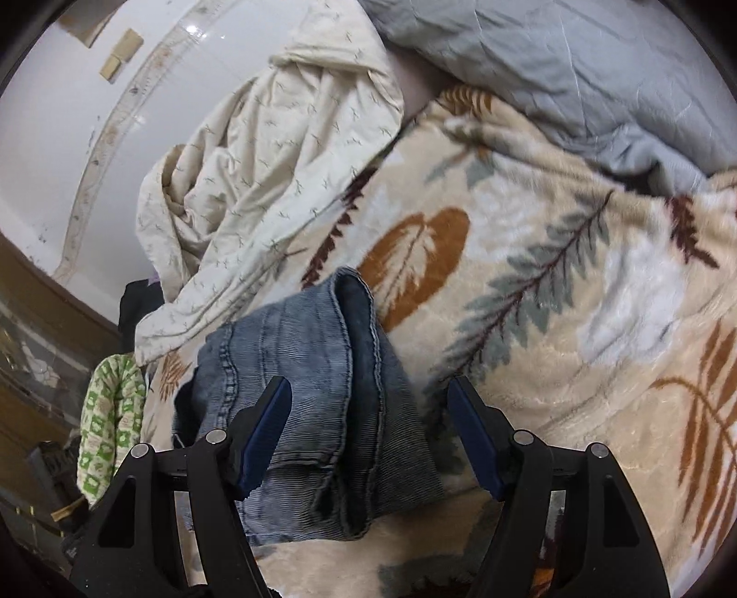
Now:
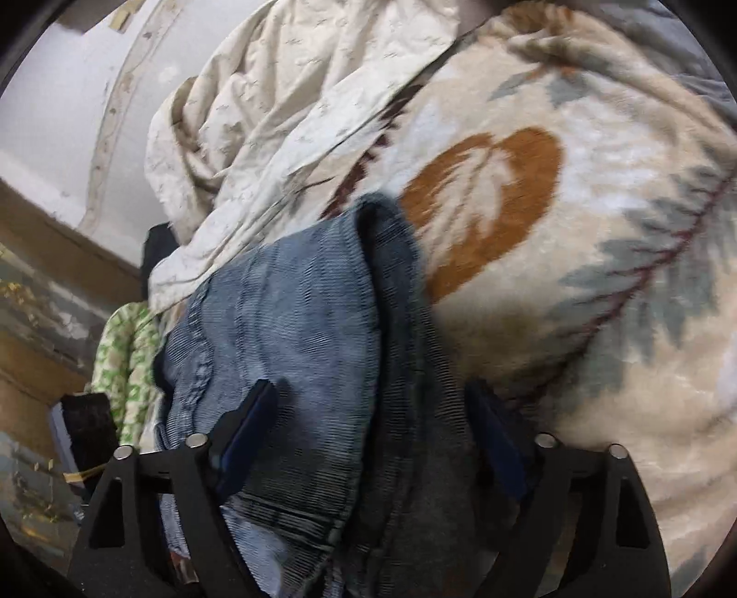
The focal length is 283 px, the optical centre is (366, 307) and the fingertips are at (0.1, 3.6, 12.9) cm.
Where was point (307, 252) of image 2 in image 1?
[306, 306]
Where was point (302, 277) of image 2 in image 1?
[304, 321]
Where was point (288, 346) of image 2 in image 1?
[296, 364]
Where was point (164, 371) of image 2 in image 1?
[195, 396]
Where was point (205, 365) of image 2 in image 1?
[233, 385]
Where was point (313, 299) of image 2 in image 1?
[313, 333]
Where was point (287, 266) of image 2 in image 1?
[293, 315]
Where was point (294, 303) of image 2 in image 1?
[300, 337]
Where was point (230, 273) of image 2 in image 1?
[250, 320]
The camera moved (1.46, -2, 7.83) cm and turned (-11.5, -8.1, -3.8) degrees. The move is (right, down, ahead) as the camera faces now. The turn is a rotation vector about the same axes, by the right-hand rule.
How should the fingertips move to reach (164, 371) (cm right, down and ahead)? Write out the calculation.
Same point in image 1: (195, 396)
Lens distortion: too large to triangulate
Depth ≈ 14.9 cm
Right of the camera ≈ -13.4 cm
Down from the camera ≈ 4.3 cm
Offset = (right, down, depth) - fingertips = (-13.4, 4.3, 14.9) - (0.1, 3.6, 12.9) = (-13.5, 0.7, 2.0) cm
If I closed now, would that point be between the fingertips? no
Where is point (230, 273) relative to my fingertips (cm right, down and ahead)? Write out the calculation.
Same point in image 1: (250, 320)
Lens distortion: small
Corrected for the turn = (250, 320) rotated by (11.5, 8.1, 3.8) degrees = (295, 257)
Parallax in x = 295 - 230 = 65 px
Pixels from centre = 295 - 366 = -71 px
Depth = (focal length · move right - pixels from centre · move ahead) / parallax = (283 · 1.46 - (-71) · 7.83) / 65 = (413.18 - (-555.93)) / 65 = 969.11 / 65 = 14.9 cm
Right of the camera ≈ -7.9 cm
Down from the camera ≈ -2.0 cm
Offset = (right, down, depth) - fingertips = (-7.9, -2.0, 14.9) - (0.1, 3.6, 12.9) = (-8.0, -5.6, 2.0) cm
If I closed now, would that point be between the fingertips? no
